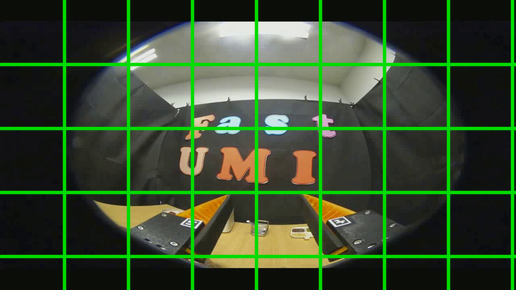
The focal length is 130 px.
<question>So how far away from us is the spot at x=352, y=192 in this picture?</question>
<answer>740 millimeters.</answer>
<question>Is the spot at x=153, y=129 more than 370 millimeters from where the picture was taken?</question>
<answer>Yes.</answer>
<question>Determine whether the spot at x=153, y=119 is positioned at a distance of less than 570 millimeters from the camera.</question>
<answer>No.</answer>
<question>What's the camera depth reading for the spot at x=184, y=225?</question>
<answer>64 millimeters.</answer>
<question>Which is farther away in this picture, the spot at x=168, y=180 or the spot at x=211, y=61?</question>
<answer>The spot at x=211, y=61.</answer>
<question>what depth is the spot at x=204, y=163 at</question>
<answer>914 millimeters.</answer>
